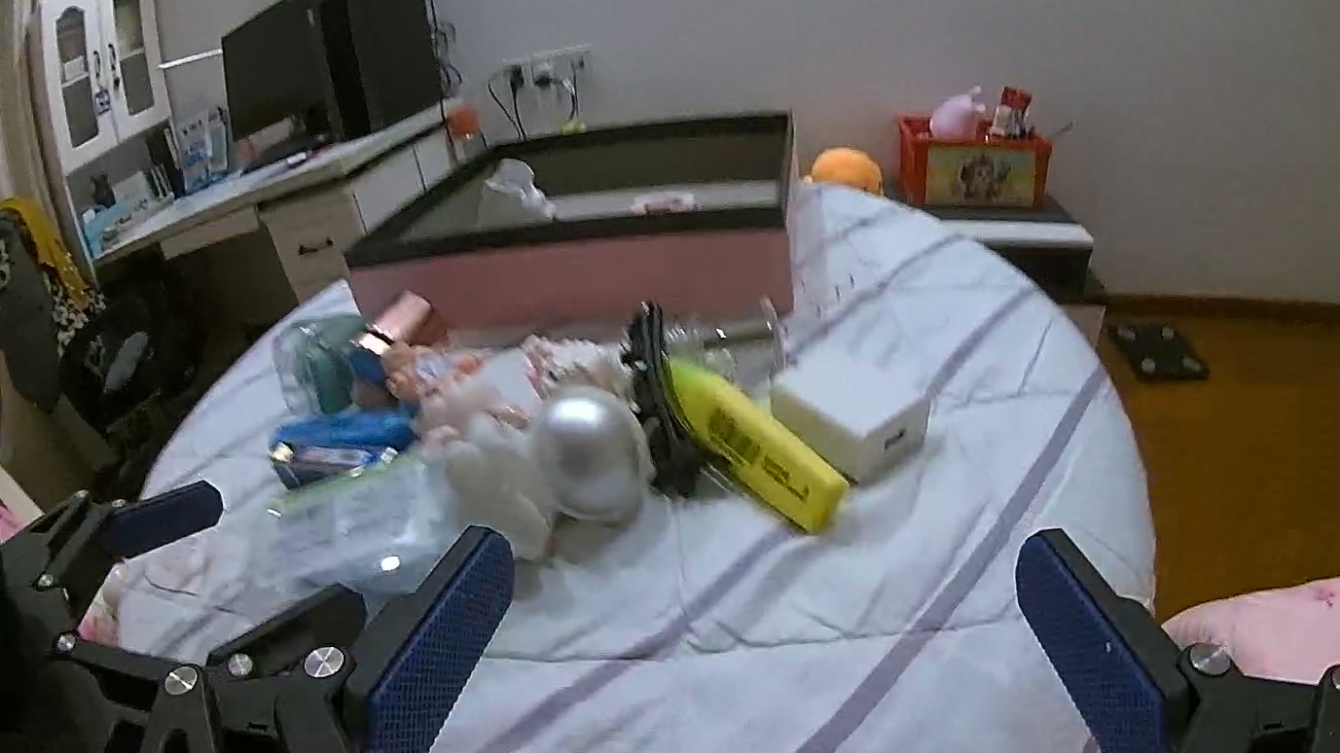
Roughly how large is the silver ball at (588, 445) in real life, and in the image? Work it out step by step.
True size: about 4.9 cm
Edge pixels: (562, 389), (624, 519)
Apparent size = sqrt((624 - 562)^2 + (519 - 389)^2) = 144 px
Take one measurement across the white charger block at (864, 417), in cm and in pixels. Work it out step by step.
True size: about 5.5 cm
Edge pixels: (798, 362), (907, 453)
Apparent size = sqrt((907 - 798)^2 + (453 - 362)^2) = 142 px
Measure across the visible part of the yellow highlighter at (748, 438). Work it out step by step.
True size: about 2.4 cm
Edge pixels: (726, 465), (770, 414)
Apparent size = sqrt((770 - 726)^2 + (465 - 414)^2) = 67 px
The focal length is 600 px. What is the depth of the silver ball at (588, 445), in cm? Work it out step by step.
Depth = focal length * true size / apparent size = 600 * 4.9 / 144 = 20.4 cm
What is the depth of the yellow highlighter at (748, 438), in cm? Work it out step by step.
Depth = focal length * true size / apparent size = 600 * 2.4 / 67 = 21.5 cm
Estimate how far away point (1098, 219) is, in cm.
142.9
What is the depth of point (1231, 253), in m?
1.430
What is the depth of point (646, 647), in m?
0.157
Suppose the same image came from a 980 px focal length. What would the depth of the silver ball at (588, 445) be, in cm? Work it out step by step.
Depth = focal length * true size / apparent size = 980 * 4.9 / 144 = 33.3 cm
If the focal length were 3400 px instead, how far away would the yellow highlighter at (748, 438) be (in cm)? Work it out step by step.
Depth = focal length * true size / apparent size = 3400 * 2.4 / 67 = 121.8 cm
